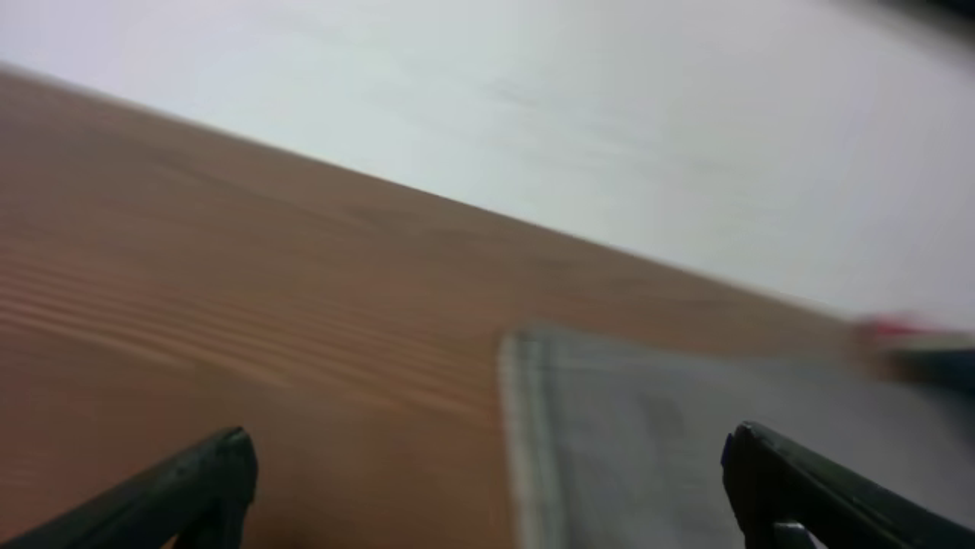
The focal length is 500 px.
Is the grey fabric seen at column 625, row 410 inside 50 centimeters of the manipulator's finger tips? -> Yes.
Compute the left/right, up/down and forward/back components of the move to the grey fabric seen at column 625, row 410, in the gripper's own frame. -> 10.8 centimeters to the right, 20.1 centimeters down, 23.9 centimeters forward.
